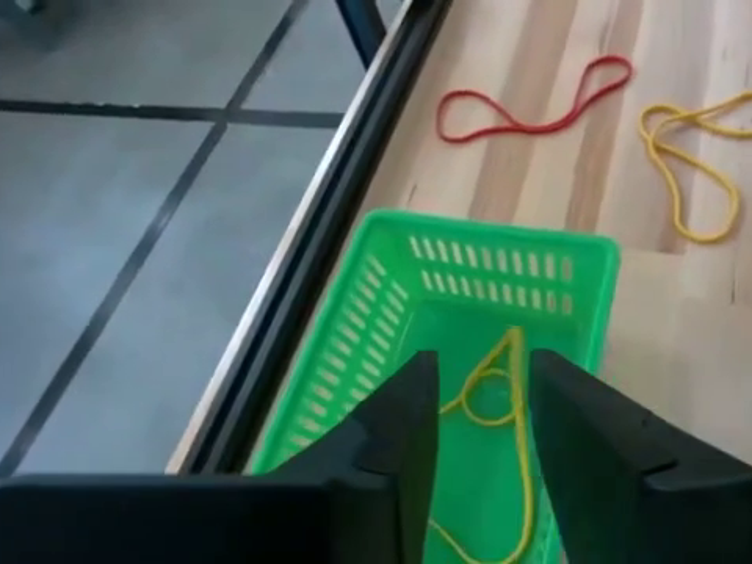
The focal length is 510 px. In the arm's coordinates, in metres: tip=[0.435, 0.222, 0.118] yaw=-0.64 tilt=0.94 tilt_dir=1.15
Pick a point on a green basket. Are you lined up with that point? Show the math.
Green basket: pixel (445, 281)
Spot straight below the gripper: (556, 482)
Offset right in the image ≈ -0.039 m
Offset up in the image ≈ 0.091 m
Image right, in the arm's axes = (cos(yaw), sin(yaw)) = (cos(-0.64), sin(-0.64)) = (0.802, -0.597)
Image up, in the arm's axes = (-sin(yaw), cos(yaw)) = (0.597, 0.802)
Move = offset right · image right + offset up · image up = -0.039 · (0.802, -0.597) + 0.091 · (0.597, 0.802) = (0.023, 0.096) m
New position = tip + move = (0.435, 0.222) + (0.023, 0.096) = (0.458, 0.318) m
Distance to move = √(0.023² + 0.096²) = 0.099 m
Lined up (within 0.02 m)? 0.099 ≥ 0.02, so no
